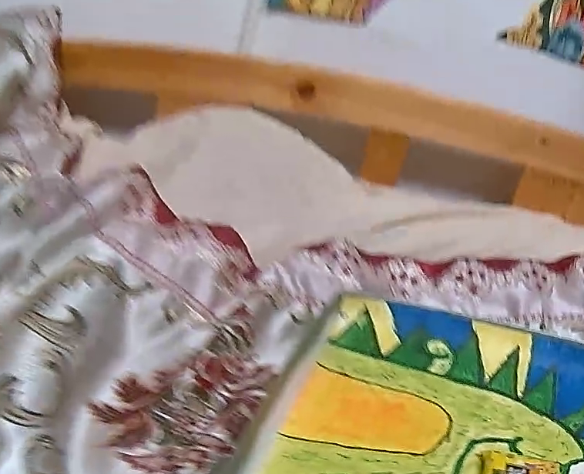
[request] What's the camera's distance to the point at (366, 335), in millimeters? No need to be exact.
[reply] 488mm
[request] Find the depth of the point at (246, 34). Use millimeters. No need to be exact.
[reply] 705mm
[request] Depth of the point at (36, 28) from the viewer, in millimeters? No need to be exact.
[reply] 583mm
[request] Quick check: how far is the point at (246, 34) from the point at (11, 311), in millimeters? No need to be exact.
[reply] 462mm
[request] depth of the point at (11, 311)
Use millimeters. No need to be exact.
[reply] 388mm
